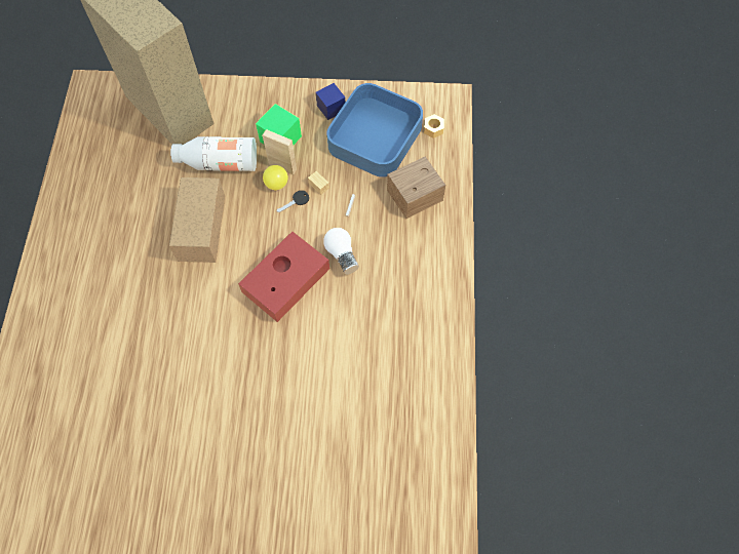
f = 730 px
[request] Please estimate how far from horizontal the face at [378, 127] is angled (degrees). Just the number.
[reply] 0
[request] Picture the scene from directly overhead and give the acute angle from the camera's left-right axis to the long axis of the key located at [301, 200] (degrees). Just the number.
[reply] 26
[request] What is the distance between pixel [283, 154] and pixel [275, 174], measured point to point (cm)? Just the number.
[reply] 3.5
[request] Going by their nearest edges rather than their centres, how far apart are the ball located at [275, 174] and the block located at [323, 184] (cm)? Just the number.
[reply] 3.2
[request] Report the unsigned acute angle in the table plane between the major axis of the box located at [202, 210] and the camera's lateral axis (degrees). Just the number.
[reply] 88
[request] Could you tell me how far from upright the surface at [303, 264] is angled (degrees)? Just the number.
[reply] 90
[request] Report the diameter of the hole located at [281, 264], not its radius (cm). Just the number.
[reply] 2.7
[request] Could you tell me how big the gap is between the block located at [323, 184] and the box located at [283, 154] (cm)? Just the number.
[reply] 3.0
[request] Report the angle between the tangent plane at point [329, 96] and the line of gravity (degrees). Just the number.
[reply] 90
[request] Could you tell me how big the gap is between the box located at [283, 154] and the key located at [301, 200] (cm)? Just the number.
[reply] 3.3
